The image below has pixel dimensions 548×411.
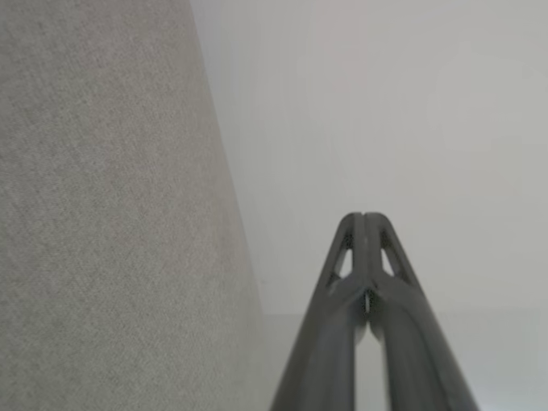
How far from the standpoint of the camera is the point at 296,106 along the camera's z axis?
58.0 centimetres

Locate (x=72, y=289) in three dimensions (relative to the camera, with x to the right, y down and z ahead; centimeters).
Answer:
(-9.5, 4.0, 22.2)

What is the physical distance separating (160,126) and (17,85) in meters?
0.115

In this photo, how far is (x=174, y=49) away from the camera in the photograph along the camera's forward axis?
1.059 feet

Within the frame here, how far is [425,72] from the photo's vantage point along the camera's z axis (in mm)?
495

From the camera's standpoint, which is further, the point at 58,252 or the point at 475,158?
the point at 475,158

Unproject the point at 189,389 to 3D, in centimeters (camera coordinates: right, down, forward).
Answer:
(-6.3, 14.2, 34.6)

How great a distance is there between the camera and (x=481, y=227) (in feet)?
2.076

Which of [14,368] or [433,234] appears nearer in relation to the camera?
[14,368]

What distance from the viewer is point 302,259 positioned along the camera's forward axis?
796 millimetres

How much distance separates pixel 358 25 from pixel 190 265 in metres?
0.355

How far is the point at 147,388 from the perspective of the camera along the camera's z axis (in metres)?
0.287

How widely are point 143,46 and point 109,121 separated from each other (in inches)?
2.68

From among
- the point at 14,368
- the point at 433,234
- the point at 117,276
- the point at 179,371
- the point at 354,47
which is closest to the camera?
the point at 14,368

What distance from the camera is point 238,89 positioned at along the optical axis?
58.5 centimetres

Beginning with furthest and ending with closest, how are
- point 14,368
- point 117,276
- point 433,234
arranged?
point 433,234 > point 117,276 > point 14,368

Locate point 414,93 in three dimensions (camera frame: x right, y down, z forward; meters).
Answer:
(0.190, -0.156, 0.518)

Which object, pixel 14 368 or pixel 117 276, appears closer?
pixel 14 368

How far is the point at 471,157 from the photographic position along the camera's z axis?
1.822 ft

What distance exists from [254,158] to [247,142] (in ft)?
0.100

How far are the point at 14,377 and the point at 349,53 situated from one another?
1.525 feet

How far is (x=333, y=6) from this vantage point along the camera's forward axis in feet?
1.577

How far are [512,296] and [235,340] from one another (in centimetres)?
55.9
